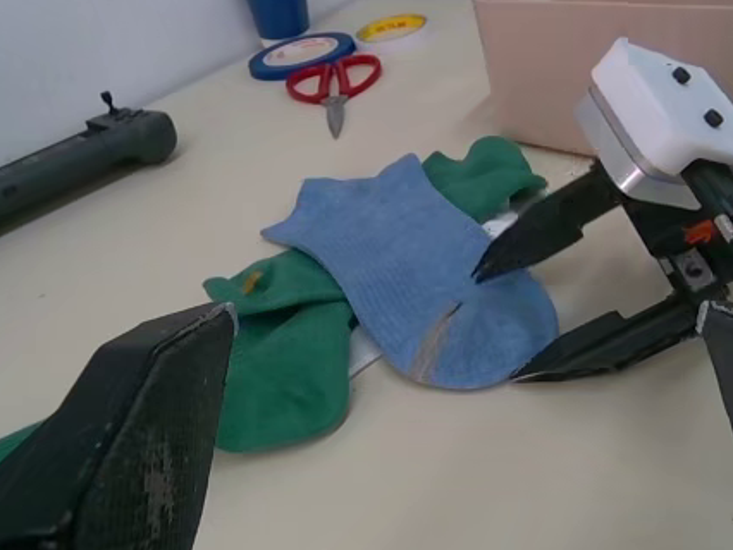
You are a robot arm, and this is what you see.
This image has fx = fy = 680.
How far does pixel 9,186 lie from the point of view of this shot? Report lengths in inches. 19.9in.
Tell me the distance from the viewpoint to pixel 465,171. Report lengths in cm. 40.7cm.
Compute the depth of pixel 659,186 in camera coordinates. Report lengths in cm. 21.0cm.
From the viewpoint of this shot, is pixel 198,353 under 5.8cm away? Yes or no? No.
